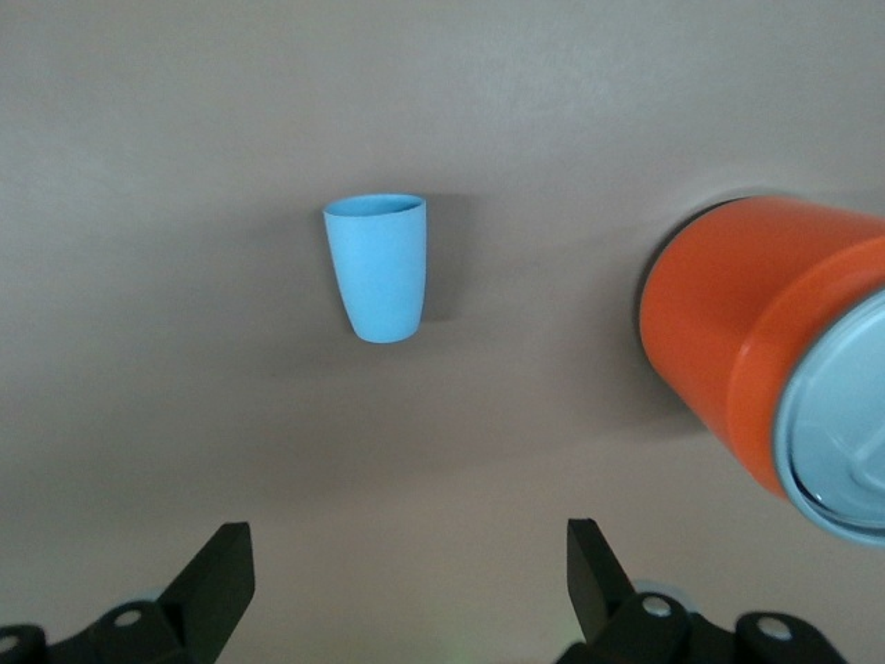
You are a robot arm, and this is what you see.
Shift needed to aim at the small light-blue cup, excluding any forward motion? -> 0.04 meters to the left, then 0.11 meters up.
Left of the end effector or right of it, where's the orange can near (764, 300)? -> Right.
In this camera frame, is the orange can above or below where the gripper is pointing, i.e. should it move up or down? -> Up.
